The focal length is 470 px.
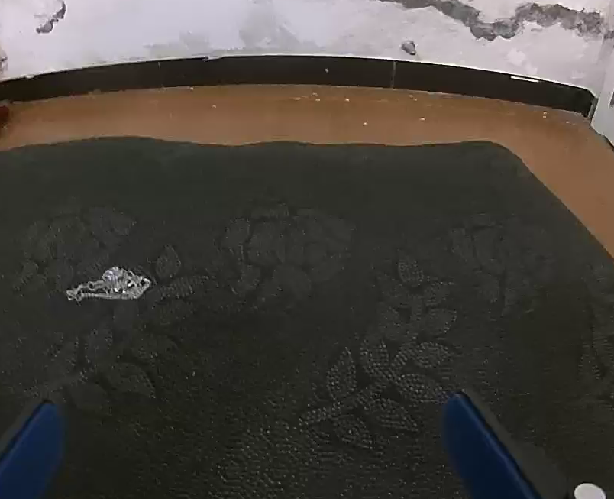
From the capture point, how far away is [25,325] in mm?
265

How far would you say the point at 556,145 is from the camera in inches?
54.22

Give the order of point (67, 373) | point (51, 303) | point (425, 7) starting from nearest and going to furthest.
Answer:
point (67, 373), point (51, 303), point (425, 7)

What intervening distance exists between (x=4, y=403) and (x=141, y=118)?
4.233 feet

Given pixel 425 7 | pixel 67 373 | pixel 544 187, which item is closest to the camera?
pixel 67 373

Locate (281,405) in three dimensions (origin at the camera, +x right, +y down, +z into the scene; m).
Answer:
(-0.013, 0.083, 0.240)

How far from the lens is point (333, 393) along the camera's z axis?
0.811ft

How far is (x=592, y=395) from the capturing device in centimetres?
24.6

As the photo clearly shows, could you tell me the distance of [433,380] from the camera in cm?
25.5

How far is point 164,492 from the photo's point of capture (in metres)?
0.200

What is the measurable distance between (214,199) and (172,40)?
129.5 centimetres

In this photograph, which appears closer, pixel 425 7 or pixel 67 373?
pixel 67 373

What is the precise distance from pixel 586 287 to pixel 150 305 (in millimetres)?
316

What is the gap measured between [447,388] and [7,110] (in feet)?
5.615

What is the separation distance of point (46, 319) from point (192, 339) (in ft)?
0.334

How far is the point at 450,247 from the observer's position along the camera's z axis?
33.6 cm

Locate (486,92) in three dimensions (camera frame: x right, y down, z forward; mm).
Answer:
(656, -564, 1548)

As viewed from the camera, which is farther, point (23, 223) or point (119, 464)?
point (23, 223)

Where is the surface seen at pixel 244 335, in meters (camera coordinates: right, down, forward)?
(-0.036, 0.051, 0.272)

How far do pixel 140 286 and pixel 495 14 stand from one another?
1541 mm

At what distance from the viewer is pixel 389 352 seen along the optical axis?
267mm

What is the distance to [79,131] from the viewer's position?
131.4 centimetres
